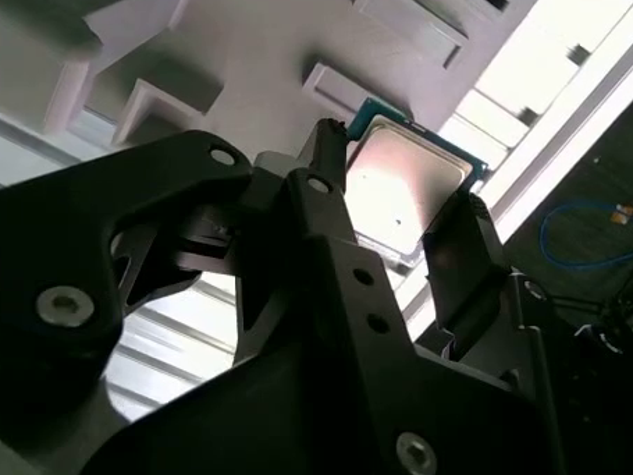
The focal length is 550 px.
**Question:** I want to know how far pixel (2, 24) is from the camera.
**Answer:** From the look of it, pixel (2, 24) is 138 millimeters from the camera.

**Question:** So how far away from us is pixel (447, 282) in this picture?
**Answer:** From the lens, pixel (447, 282) is about 138 millimeters away.

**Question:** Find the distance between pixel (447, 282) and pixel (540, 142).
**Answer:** Pixel (447, 282) and pixel (540, 142) are 196 millimeters apart.

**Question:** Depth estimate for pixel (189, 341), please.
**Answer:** In this image, the depth of pixel (189, 341) is roughly 390 millimeters.

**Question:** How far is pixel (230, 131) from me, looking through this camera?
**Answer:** Pixel (230, 131) is at a depth of 298 millimeters.

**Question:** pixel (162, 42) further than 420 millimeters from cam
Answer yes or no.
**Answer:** No.

